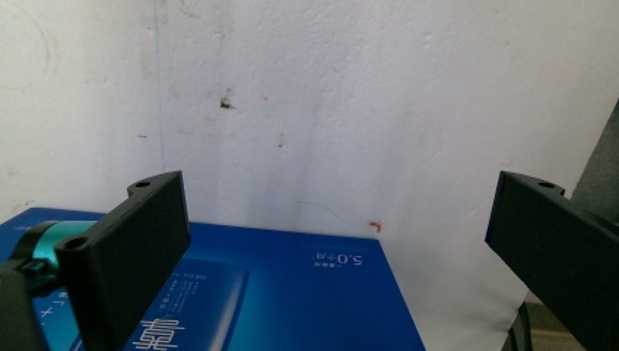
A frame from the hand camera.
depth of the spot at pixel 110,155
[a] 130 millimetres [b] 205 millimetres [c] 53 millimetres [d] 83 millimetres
[b]
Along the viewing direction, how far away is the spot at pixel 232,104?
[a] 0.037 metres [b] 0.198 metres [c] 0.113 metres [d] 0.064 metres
[b]
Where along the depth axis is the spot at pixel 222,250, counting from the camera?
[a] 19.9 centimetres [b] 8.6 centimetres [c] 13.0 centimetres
[a]
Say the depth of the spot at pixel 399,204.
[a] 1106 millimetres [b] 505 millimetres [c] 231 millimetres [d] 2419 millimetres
[c]
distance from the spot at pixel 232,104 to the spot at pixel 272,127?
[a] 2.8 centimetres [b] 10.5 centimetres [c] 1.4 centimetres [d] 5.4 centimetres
[a]
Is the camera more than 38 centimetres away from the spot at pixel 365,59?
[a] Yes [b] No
[b]
